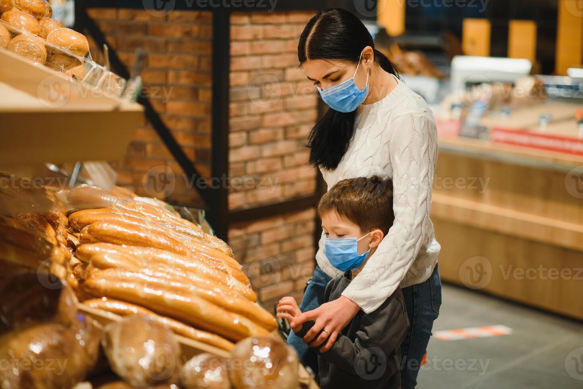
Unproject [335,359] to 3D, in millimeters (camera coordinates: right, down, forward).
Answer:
(115, 435, 1567)

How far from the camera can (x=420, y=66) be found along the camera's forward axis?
21.5ft

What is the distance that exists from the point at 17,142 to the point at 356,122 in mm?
1162

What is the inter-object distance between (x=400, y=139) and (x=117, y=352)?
0.99 meters

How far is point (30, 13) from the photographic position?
6.16ft

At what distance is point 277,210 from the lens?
154 inches

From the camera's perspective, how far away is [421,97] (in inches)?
72.2

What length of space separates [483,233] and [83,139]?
14.0 feet

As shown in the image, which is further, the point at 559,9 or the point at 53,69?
the point at 559,9

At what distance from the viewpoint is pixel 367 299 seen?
1612 millimetres

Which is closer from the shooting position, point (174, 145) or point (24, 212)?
point (24, 212)

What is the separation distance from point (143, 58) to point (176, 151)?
2.02 feet

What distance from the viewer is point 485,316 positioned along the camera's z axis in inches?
179

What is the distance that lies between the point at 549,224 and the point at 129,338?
393 centimetres

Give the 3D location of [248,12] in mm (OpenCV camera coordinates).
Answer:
(-260, -1085, 3561)

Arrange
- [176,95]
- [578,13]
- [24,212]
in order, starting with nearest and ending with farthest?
1. [24,212]
2. [176,95]
3. [578,13]

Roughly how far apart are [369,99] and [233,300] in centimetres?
85

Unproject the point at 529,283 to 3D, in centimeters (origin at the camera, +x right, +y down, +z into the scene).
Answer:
(184, 69, 461)

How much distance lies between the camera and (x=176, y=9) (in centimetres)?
358

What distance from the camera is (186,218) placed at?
2.14m

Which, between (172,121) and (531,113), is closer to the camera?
(172,121)

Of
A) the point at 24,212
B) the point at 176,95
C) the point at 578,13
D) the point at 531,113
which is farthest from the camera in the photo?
the point at 578,13

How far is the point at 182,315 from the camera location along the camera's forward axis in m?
1.29
